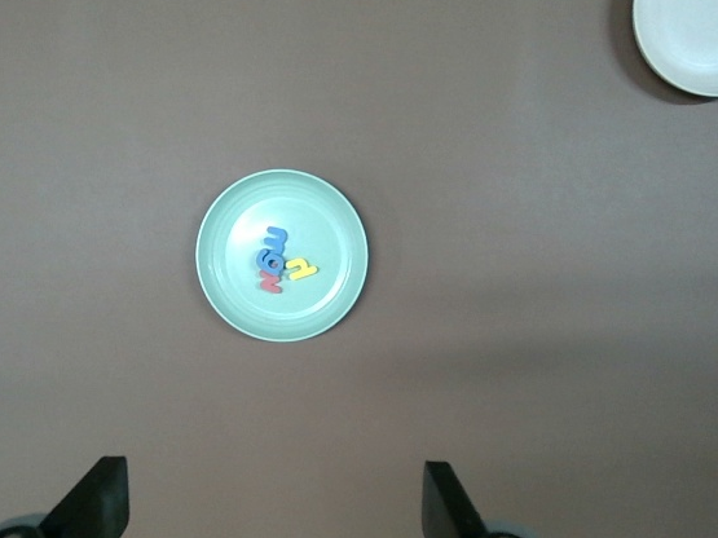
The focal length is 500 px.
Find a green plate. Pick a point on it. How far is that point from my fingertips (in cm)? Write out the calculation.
Where the fingertips would meet: at (276, 486), depth ≈ 16.4 cm
Green plate: at (313, 225), depth ≈ 59.4 cm
Ahead = object depth − fingertip depth = 59.4 − 16.4 = 43.0 cm
Right of the fingertips ≈ 1.7 cm
Down from the fingertips ≈ -14.6 cm
Straight-line distance = √(ahead² + right² + down²) = √(43.0² + 1.7² + (-14.6)²) = 45.4 cm
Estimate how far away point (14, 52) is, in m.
0.59
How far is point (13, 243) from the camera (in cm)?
61.1
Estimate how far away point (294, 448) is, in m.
0.63
